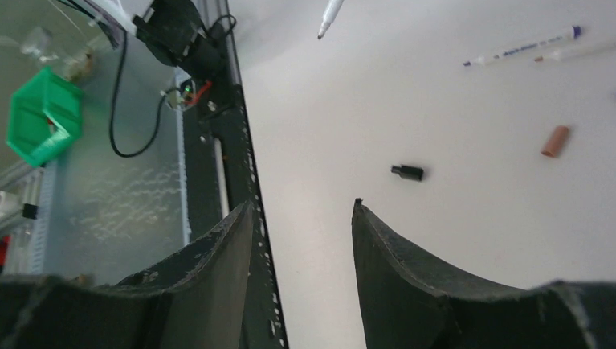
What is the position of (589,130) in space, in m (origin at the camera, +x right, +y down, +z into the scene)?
(0.266, -0.041, 0.325)

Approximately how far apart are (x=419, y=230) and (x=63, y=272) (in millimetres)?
589

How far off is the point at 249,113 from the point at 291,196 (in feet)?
0.534

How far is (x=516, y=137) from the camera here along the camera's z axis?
351mm

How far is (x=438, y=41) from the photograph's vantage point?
1.404 feet

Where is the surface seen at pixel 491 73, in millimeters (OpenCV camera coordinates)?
(206, -113, 385)

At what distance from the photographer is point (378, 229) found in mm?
112

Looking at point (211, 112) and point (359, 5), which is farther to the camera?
point (211, 112)

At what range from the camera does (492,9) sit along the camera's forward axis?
0.411m

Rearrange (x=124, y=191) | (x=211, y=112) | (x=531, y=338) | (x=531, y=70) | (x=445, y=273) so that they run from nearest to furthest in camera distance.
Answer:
(x=531, y=338) → (x=445, y=273) → (x=531, y=70) → (x=211, y=112) → (x=124, y=191)

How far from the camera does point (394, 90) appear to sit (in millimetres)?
431

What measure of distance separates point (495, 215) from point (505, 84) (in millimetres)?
147

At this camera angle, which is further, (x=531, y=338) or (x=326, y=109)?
(x=326, y=109)

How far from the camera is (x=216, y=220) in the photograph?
47.8cm

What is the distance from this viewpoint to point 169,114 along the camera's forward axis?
1.994 feet

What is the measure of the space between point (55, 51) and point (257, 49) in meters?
0.500

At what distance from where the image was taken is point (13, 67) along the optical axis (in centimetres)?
90.8

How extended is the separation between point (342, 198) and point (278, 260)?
109mm

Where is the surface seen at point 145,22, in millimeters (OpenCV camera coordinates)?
(-219, -204, 461)

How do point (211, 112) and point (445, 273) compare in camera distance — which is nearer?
point (445, 273)

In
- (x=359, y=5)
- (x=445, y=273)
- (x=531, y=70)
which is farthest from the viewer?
(x=359, y=5)

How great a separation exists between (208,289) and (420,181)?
33.2 cm

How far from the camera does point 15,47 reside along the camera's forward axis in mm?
851
